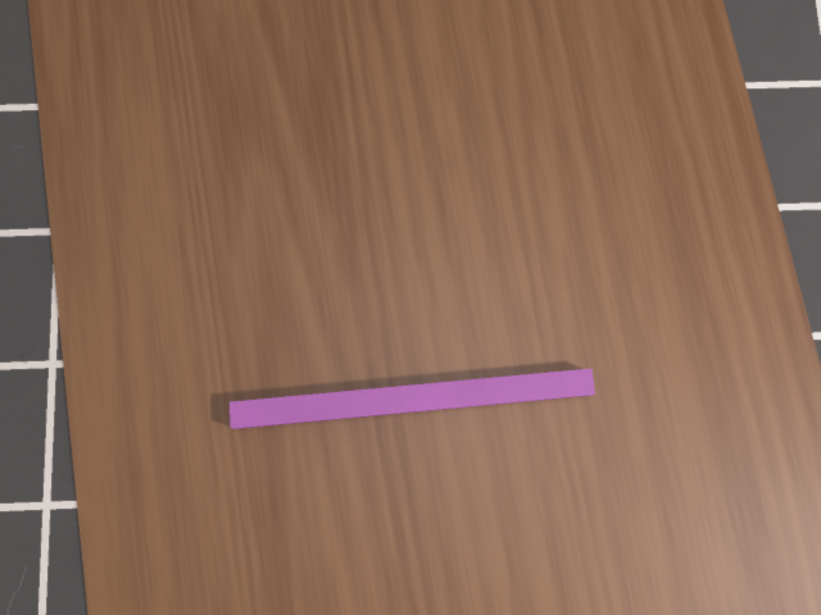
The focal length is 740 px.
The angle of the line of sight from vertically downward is 10°.
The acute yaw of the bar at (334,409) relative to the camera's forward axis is 80°.
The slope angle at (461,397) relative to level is 0°.
